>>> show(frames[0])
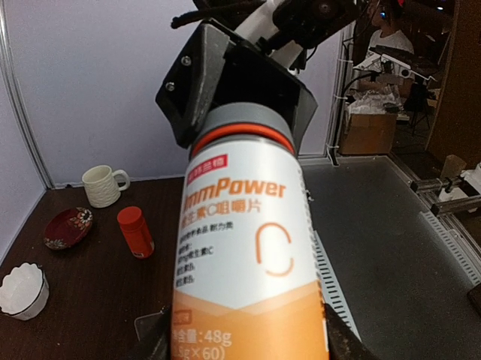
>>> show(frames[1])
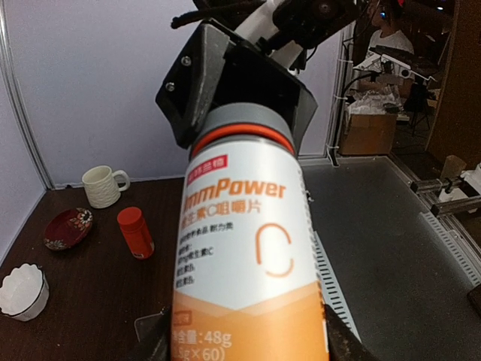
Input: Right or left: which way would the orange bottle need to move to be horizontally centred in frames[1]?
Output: right
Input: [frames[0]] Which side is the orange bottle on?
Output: left
